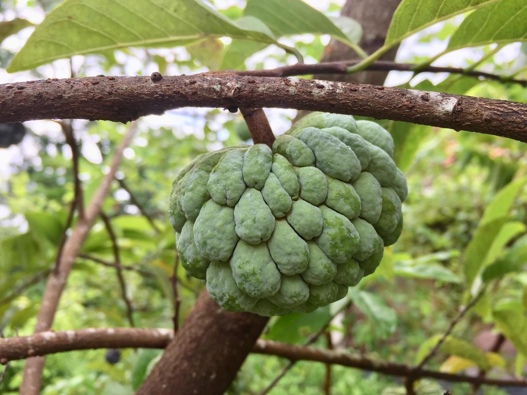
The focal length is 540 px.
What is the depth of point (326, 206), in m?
0.218
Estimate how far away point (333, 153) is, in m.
0.218
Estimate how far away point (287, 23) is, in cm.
27.5
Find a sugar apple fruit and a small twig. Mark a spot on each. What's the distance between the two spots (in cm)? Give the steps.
Sugar apple fruit: at (288, 216), depth ~ 21.5 cm
Small twig: at (118, 268), depth ~ 37.0 cm
Difference across the image ~ 11.7 cm
Depth difference = 37.0 - 21.5 = 15.5 cm
Distance = sqrt(difference across the image**2 + depth difference**2) = sqrt(11.7**2 + 15.5**2) = 19.4 cm
